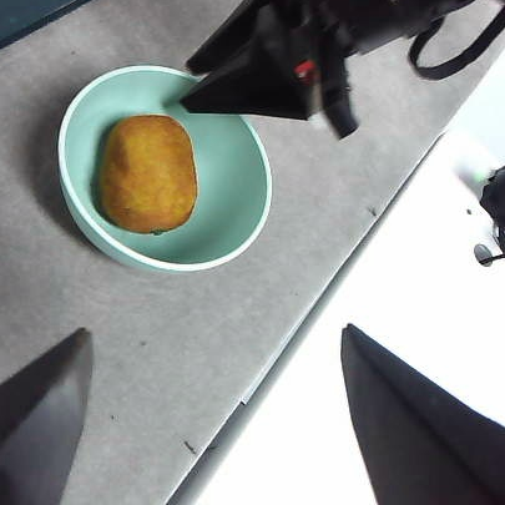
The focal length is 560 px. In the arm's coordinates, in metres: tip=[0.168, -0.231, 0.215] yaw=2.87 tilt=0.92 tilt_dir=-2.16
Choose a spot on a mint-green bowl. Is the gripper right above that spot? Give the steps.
Mint-green bowl: pixel (232, 205)
Going straight down, the gripper lands at: (70, 441)
Error right in the picture ≈ 0.074 m
Error up in the picture ≈ 0.131 m
Picture right, in the arm's axes = (cos(yaw), sin(yaw)) = (cos(2.87), sin(2.87)) = (-0.963, 0.268)
Picture up, in the arm's axes = (-sin(yaw), cos(yaw)) = (-0.268, -0.963)
Move = error right * picture right + error up * picture up = 0.074 * (-0.963, 0.268) + 0.131 * (-0.268, -0.963) = (-0.106, -0.106) m
Goal = tip + move = (0.168, -0.231) + (-0.106, -0.106) = (0.062, -0.337) m
Distance to move = sqrt((-0.106)^2 + (-0.106)^2) = 0.150 m
Lined up (within 0.02 m)? 0.150 >= 0.02, so no
